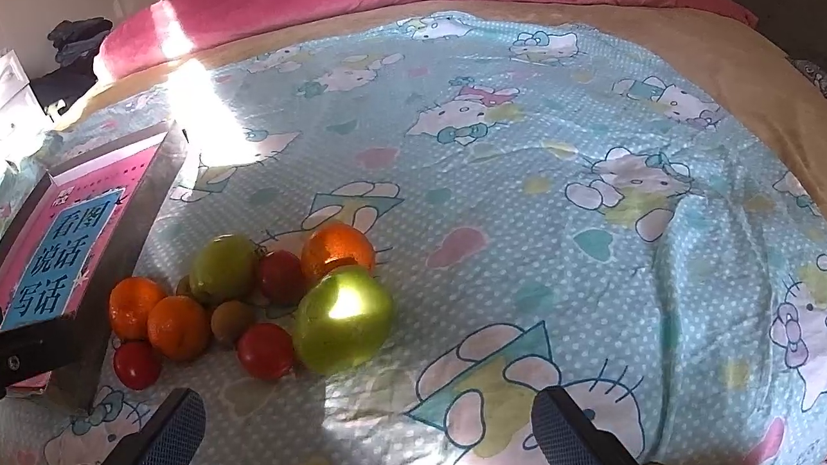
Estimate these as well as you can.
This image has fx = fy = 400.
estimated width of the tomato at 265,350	0.030m
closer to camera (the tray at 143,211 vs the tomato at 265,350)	the tomato
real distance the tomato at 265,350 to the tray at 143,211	0.197m
